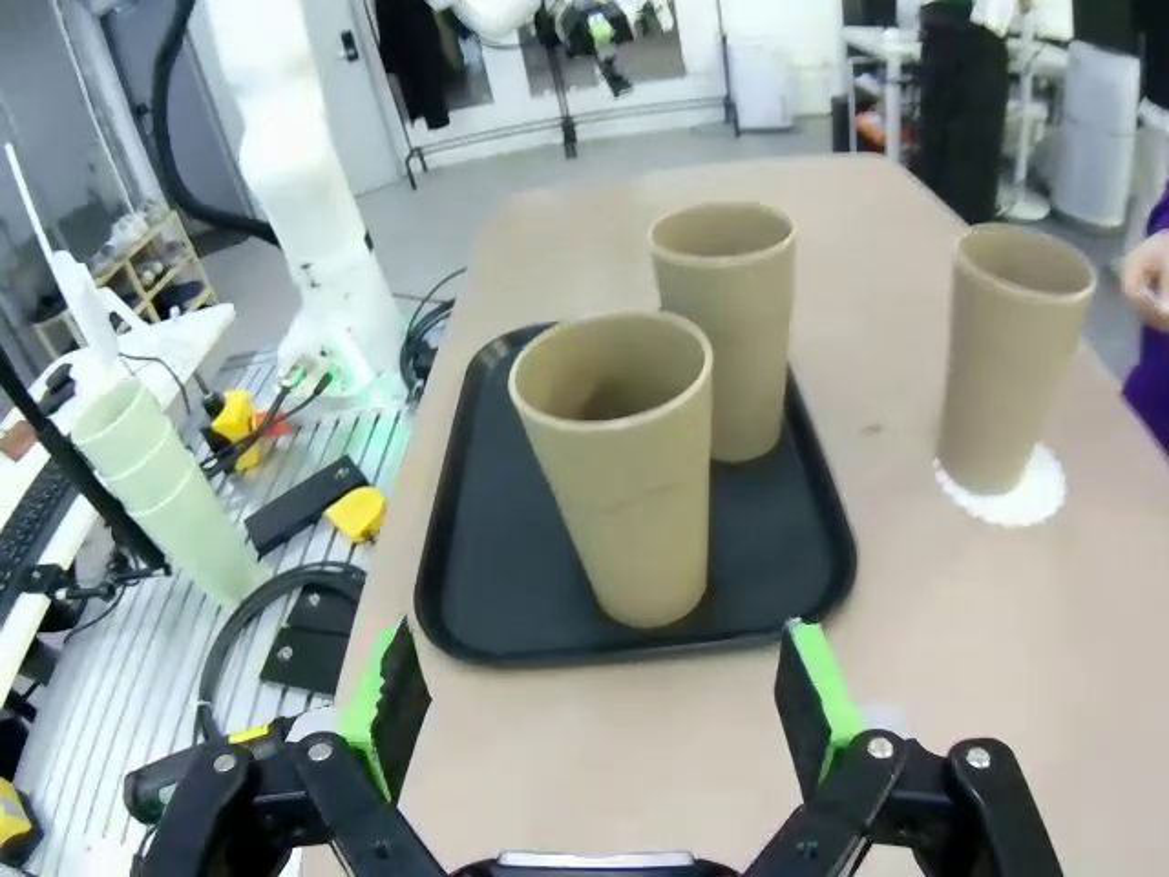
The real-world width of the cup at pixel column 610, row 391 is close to 0.073 m.
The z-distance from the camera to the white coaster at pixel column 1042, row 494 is 0.367 m.
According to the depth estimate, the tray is 0.389 m from the camera.
